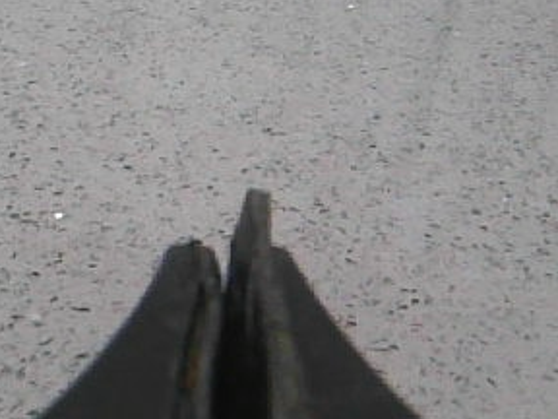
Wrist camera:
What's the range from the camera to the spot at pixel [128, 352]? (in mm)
92 millimetres
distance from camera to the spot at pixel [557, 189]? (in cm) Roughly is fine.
29 centimetres
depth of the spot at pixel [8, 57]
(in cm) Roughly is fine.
31 centimetres
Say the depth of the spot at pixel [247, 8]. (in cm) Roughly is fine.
38 centimetres
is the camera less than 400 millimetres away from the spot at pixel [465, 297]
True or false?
true
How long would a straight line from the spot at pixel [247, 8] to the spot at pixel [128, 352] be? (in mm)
303 millimetres
